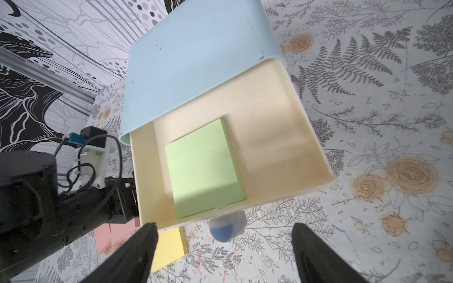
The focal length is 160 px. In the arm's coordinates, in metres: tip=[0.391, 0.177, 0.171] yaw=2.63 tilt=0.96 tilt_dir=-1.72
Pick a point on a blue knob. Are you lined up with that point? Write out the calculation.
Blue knob: at (222, 230)
Where the gripper would land, going straight down: (275, 222)
Offset right in the image ≈ -0.015 m
Offset up in the image ≈ -0.002 m
Image right, in the arm's axes = (cos(yaw), sin(yaw)) = (cos(2.63), sin(2.63)) = (-0.872, 0.490)
Image up, in the arm's axes = (-sin(yaw), cos(yaw)) = (-0.490, -0.872)
Move = offset right * image right + offset up * image up = -0.015 * (-0.872, 0.490) + (-0.002) * (-0.490, -0.872) = (0.014, -0.006) m
Target = tip + move = (0.391, 0.177) + (0.014, -0.006) = (0.405, 0.171) m
Distance to move = sqrt(0.014^2 + (-0.006)^2) = 0.015 m
Lined up (within 0.02 m)? 0.015 < 0.02, so yes
